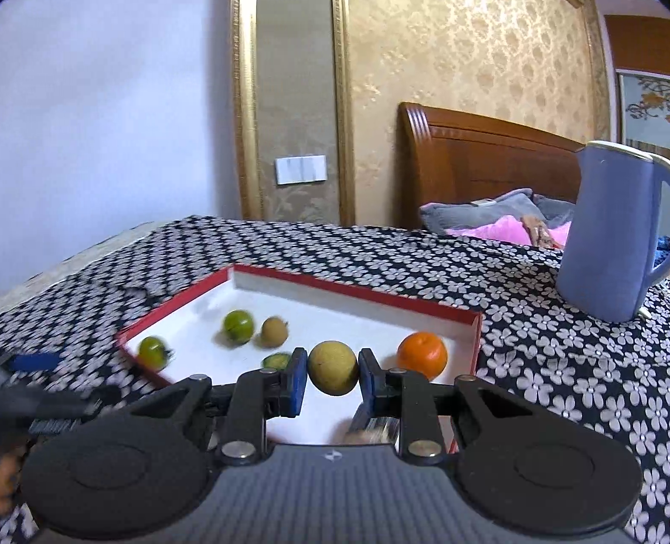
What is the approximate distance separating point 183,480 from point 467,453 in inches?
2.10

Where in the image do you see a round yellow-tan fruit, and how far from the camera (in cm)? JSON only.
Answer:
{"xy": [333, 367], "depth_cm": 12.4}

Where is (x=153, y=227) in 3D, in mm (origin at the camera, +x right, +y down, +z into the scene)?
(-514, -129, 789)

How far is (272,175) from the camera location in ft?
3.35

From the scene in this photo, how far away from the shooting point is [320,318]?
346 millimetres

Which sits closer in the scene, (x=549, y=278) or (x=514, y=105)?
(x=549, y=278)

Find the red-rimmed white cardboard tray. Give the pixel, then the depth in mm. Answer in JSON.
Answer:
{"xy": [361, 290], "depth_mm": 336}

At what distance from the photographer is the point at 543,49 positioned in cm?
128.1

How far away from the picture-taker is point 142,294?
419 millimetres

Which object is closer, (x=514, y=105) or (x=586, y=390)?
(x=586, y=390)

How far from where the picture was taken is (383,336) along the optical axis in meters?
0.31

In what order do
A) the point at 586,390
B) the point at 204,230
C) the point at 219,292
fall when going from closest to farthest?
the point at 586,390, the point at 219,292, the point at 204,230

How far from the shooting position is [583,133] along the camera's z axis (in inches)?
64.99

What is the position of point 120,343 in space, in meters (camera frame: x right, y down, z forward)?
(-0.218, 0.072, 0.264)

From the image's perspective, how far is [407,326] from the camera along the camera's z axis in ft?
1.04

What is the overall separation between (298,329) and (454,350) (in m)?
0.16

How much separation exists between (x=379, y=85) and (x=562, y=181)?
1290mm

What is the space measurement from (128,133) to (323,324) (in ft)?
3.23

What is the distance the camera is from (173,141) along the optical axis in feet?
3.01
